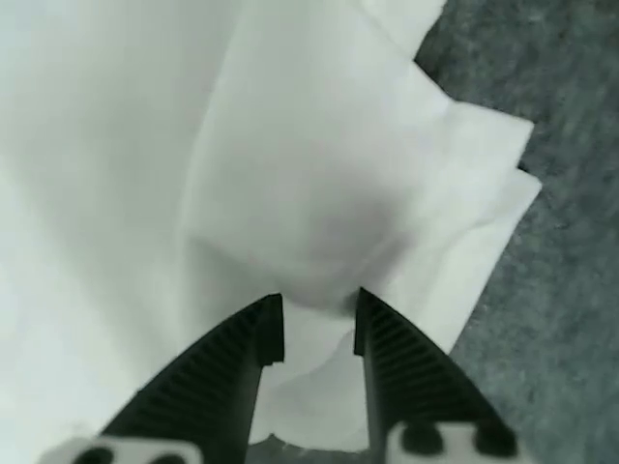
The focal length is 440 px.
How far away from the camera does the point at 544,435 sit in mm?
147

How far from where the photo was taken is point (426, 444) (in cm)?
7.2

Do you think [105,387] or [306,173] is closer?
[306,173]

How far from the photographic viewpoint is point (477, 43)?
0.398 feet

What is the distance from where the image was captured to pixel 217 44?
127 millimetres

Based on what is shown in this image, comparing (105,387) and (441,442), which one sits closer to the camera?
(441,442)

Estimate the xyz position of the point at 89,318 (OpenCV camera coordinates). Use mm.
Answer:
(-74, 30, 149)

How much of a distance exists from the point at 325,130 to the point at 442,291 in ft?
0.20

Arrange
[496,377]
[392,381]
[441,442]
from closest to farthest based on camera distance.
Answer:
1. [441,442]
2. [392,381]
3. [496,377]

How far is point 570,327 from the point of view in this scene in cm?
13.8

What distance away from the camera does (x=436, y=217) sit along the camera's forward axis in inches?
5.19

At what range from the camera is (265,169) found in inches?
4.99

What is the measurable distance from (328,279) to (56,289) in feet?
0.30

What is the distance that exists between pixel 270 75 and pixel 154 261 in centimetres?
7.0

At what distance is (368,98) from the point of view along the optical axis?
0.13 meters

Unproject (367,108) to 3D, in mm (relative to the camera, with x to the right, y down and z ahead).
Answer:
(17, -36, 127)

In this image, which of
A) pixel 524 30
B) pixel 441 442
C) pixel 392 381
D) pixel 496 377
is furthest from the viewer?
pixel 496 377

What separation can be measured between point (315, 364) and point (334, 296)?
1.00 inches

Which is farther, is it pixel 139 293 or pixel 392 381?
pixel 139 293

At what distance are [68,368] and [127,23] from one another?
0.382 ft

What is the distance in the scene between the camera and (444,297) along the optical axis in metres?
0.14

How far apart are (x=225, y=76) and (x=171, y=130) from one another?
2.3cm

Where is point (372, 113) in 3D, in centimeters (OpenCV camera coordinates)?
(1.9, -3.4, 12.7)
